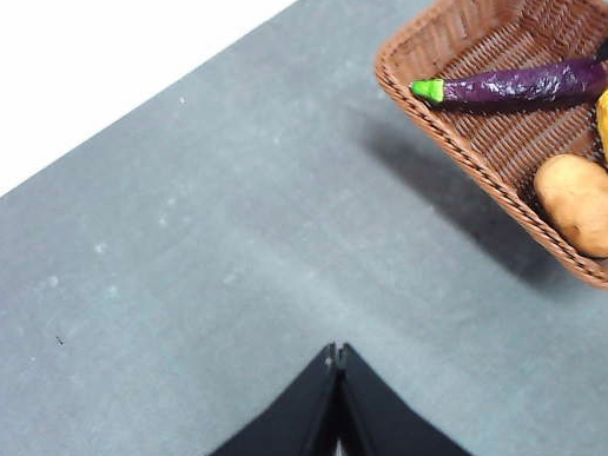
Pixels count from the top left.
At full length, the purple eggplant measures close to 163 millimetres.
distance from the potato seen at (581, 199) to the purple eggplant seen at (573, 80) is roughly 127 millimetres
Edge to edge, the purple eggplant spans 32 millimetres.
